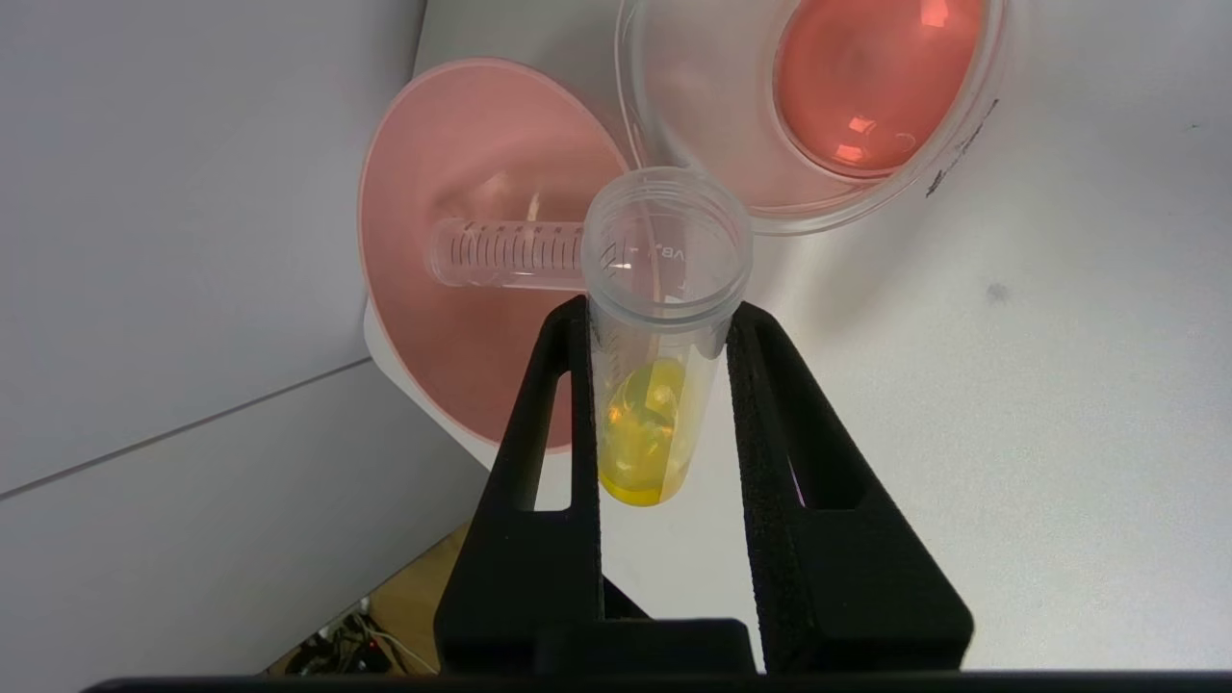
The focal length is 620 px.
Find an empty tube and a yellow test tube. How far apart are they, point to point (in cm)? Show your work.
Empty tube: at (505, 252), depth ≈ 26.4 cm
Yellow test tube: at (655, 337), depth ≈ 11.5 cm
Difference in the image plane ≈ 6.5 cm
Depth difference = 26.4 - 11.5 = 14.9 cm
Straight-line distance = sqrt(difference in the image plane^2 + depth difference^2) = sqrt(6.5^2 + 14.9^2) = 16.3 cm
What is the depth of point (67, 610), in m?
0.35
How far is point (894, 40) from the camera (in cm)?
20.5
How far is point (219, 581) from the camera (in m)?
0.46
